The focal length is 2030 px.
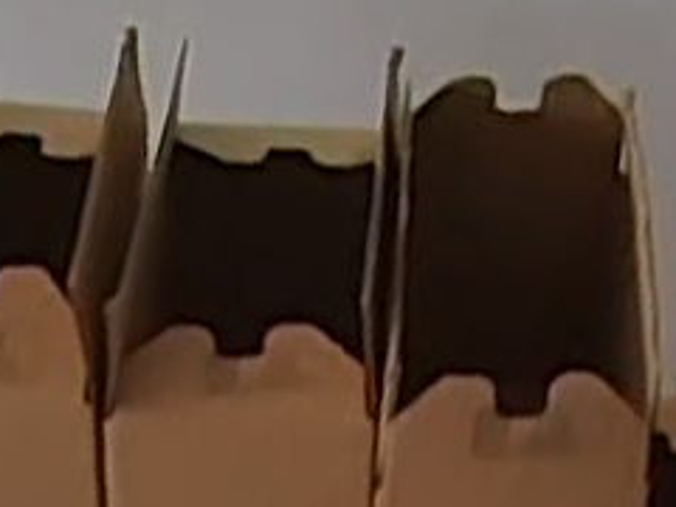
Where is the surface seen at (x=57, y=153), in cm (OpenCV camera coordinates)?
(-12.6, -4.5, 91.4)

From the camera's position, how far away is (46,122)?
3.049 ft

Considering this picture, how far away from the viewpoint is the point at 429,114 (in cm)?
88.6

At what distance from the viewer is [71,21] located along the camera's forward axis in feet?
3.570

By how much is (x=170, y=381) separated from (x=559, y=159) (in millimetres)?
220

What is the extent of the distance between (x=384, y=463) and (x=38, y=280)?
15.5cm

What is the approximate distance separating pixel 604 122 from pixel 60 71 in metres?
0.373

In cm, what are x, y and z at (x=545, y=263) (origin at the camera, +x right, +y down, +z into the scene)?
(9.9, 0.5, 97.5)

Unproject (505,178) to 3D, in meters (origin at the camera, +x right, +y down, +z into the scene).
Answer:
(0.076, -0.034, 0.926)

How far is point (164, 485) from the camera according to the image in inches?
31.85

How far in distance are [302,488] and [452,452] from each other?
8.6cm

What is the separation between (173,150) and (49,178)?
2.35 inches

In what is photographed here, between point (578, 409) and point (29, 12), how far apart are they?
0.478 m

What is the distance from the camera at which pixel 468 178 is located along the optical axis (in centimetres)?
92.5

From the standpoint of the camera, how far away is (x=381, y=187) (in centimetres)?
90.1

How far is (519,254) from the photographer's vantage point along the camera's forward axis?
0.965m

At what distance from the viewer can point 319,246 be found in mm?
925

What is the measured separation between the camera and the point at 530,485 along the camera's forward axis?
76.2 centimetres
